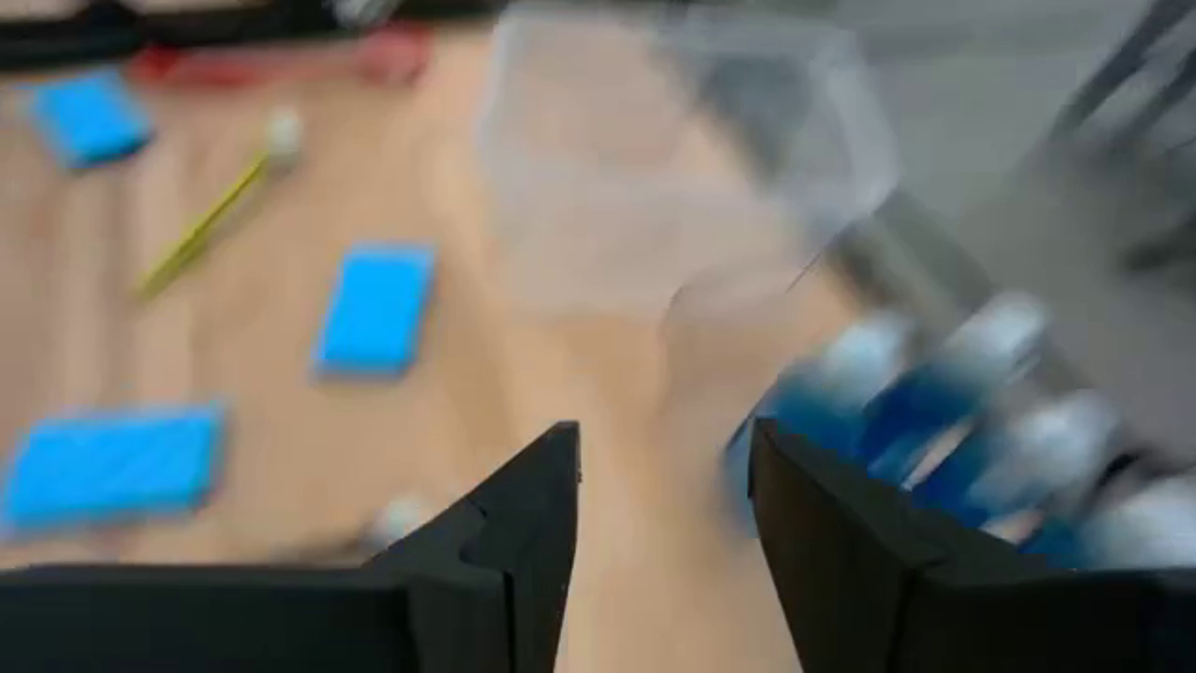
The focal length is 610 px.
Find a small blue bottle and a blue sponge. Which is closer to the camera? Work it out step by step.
Small blue bottle: at (1032, 460), depth ≈ 25.3 cm
Blue sponge: at (367, 344), depth ≈ 41.8 cm
Depths: 25.3 < 41.8
Closer to the camera: small blue bottle
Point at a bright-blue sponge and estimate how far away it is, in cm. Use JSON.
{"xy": [109, 466], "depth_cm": 34.9}
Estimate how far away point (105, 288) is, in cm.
43.6
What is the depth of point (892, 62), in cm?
250.2
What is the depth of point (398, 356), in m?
0.416
